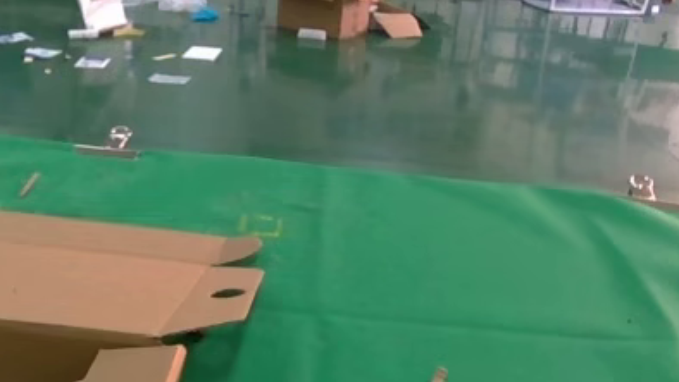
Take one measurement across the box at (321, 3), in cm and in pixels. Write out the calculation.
Physical size ≈ 56.8 cm
Edge pixels: (278, 0), (369, 7)
Apparent size = sqrt((369 - 278)^2 + (7 - 0)^2) = 91 px
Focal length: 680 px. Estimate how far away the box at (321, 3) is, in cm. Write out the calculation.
Depth = focal length * physical size / apparent size = 680 * 56.8 / 91 = 424.4 cm
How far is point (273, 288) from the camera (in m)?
0.540
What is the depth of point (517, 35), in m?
4.360
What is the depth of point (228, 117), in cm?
297.1
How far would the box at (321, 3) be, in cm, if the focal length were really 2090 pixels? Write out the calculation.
Depth = focal length * physical size / apparent size = 2090 * 56.8 / 91 = 1304.5 cm
